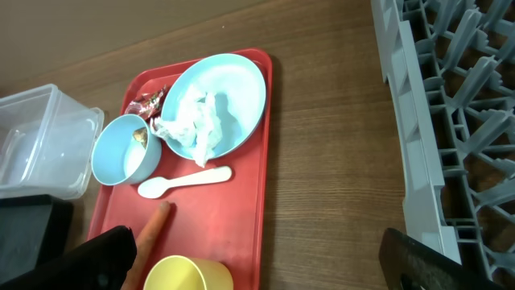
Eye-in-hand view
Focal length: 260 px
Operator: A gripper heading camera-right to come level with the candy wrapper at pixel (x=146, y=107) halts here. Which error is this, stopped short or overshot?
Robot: overshot
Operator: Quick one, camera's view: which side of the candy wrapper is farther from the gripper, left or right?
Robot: left
